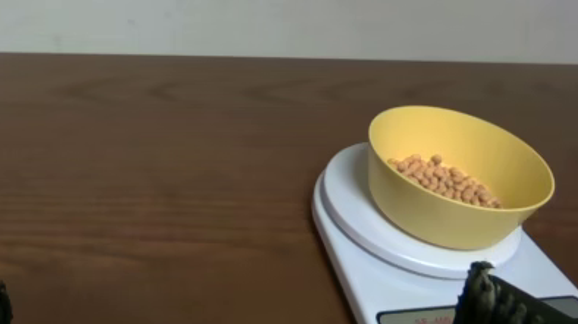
Going from the white scale at (401,273) to the pale yellow bowl at (424,131), what are the camera-frame left/right, up/down and forward/back distances?
1. right: 42 mm, up: 88 mm and forward: 70 mm
2. left: 42 mm, up: 88 mm and forward: 70 mm
3. left: 42 mm, down: 88 mm and forward: 70 mm
4. right: 42 mm, down: 88 mm and forward: 70 mm
1. right: 42 mm, up: 88 mm and forward: 70 mm
width of the pale yellow bowl at (424,131) more than 82 mm?
1. Yes
2. No
1. Yes
